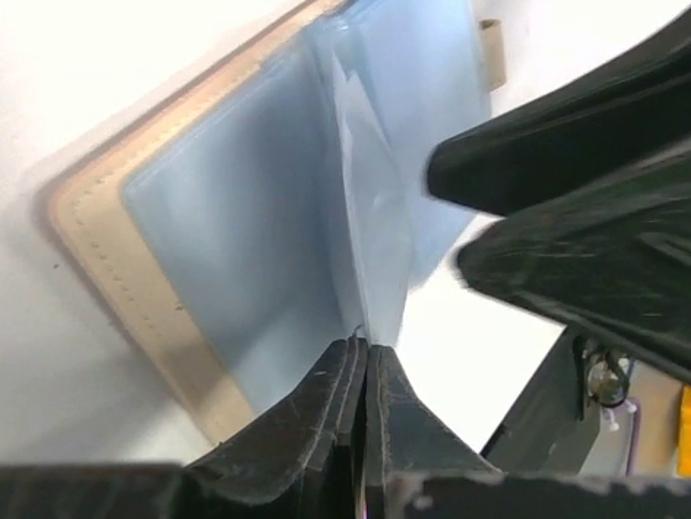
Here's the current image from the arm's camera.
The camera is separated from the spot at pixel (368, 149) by 180 mm.
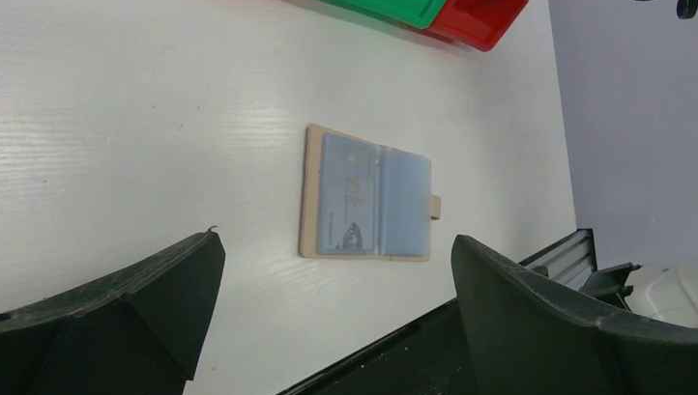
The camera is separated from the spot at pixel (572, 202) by 710 mm.
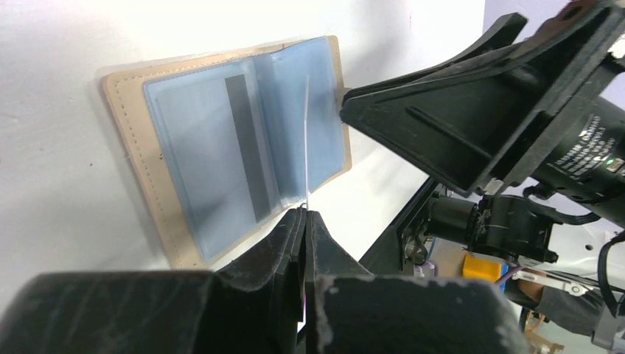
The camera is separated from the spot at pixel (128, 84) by 127 mm.
